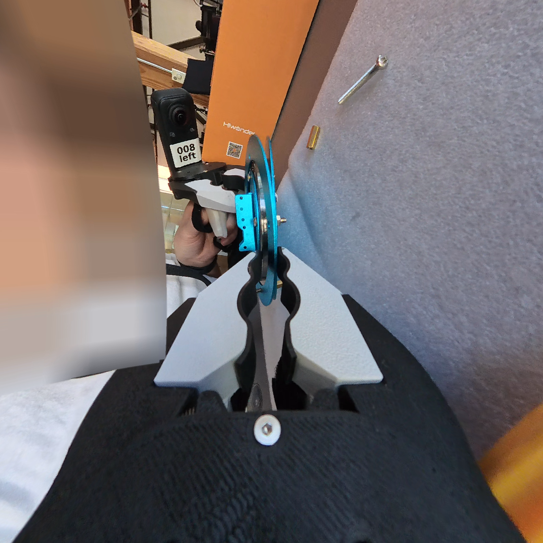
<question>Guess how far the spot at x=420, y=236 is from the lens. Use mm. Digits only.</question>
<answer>87</answer>
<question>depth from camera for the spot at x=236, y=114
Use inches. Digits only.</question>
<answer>11.2</answer>
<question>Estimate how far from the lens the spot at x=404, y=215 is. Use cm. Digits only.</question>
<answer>9.5</answer>
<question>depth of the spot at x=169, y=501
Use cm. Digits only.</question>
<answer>4.1</answer>
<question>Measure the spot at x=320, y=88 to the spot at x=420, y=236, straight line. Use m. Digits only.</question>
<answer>0.176</answer>
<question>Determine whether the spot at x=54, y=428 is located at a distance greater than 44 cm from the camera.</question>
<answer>no</answer>
